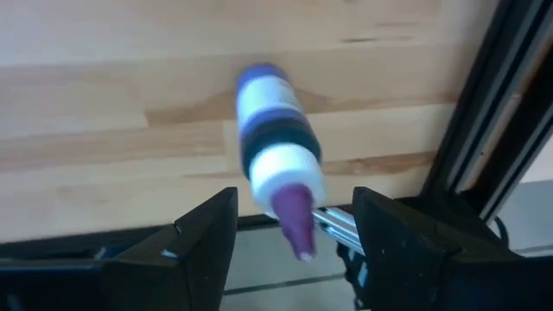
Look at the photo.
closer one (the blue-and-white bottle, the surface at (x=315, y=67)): The blue-and-white bottle.
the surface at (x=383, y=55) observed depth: 17.9cm.
